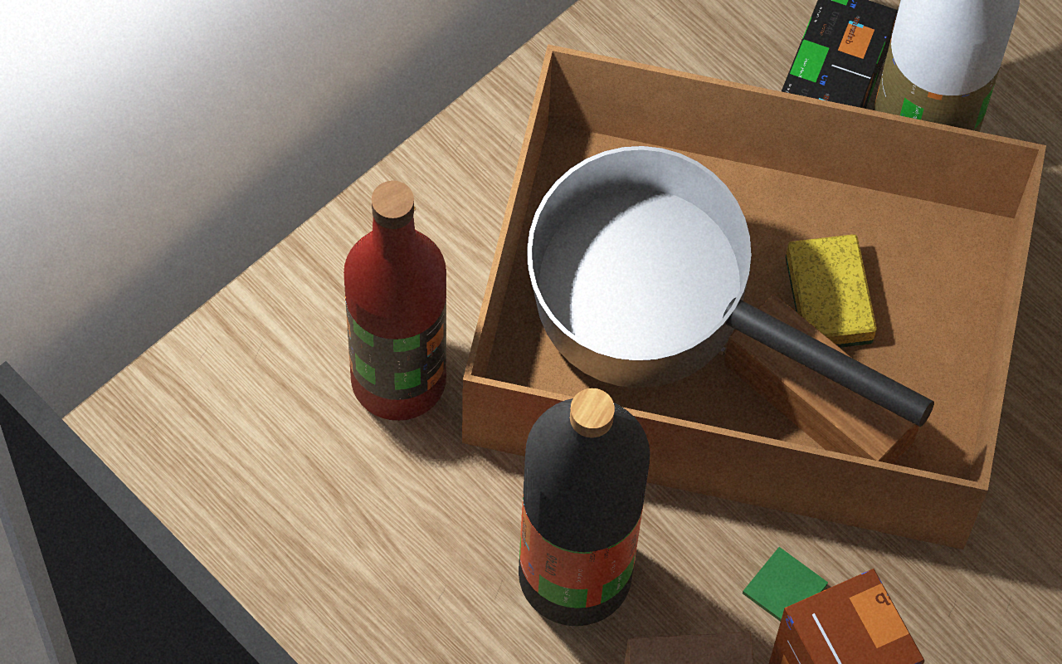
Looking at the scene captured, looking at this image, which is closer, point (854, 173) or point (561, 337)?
point (561, 337)

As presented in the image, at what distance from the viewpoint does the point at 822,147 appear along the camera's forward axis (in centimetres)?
250.2

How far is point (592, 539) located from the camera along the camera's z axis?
7.277ft

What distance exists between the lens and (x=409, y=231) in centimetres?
222.0

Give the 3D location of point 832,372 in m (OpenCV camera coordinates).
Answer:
(0.225, 0.030, 2.317)

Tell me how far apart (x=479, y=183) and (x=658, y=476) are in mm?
301

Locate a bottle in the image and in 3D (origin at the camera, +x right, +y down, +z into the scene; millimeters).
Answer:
[396, 311], at (-99, -15, 2278)

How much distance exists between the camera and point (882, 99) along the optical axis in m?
2.485

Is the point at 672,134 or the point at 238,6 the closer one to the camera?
the point at 238,6

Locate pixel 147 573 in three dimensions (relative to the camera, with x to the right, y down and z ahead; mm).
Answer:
(-288, 181, 2328)

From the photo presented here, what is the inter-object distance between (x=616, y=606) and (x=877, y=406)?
0.256 metres

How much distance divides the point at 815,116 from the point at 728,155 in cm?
11.1

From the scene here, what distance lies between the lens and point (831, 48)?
2523 mm

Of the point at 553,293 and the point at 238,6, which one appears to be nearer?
the point at 238,6

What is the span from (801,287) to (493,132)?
0.959ft

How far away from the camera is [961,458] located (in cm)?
244.5

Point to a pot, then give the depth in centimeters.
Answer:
(664, 278), 244.9 centimeters

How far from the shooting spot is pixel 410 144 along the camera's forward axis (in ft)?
8.388

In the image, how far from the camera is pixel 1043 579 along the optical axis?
2.406 metres
